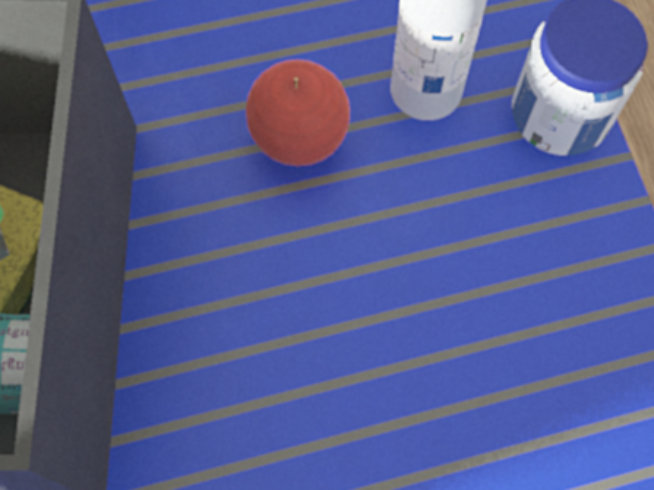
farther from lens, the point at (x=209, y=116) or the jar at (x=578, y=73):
The point at (x=209, y=116).
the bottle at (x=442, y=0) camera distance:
23.9 inches.
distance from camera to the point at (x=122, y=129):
27.0 inches.
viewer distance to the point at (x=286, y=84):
26.3 inches.
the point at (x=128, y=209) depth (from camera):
27.7 inches.
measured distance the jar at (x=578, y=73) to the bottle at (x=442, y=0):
4.4 inches.
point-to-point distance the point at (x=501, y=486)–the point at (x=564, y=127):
10.8 inches.
